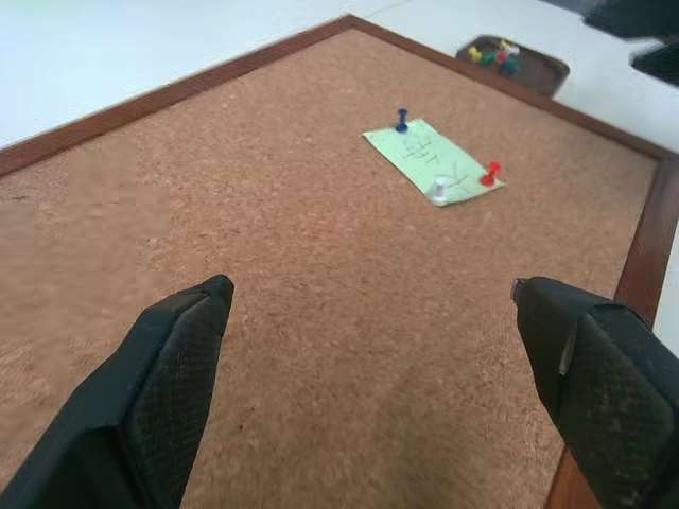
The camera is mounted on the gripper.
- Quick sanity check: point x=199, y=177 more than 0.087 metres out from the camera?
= yes
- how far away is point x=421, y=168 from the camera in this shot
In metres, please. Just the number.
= 0.240
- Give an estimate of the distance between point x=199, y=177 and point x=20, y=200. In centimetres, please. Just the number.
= 7.9
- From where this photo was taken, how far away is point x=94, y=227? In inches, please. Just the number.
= 7.2
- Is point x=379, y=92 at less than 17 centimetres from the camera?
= no
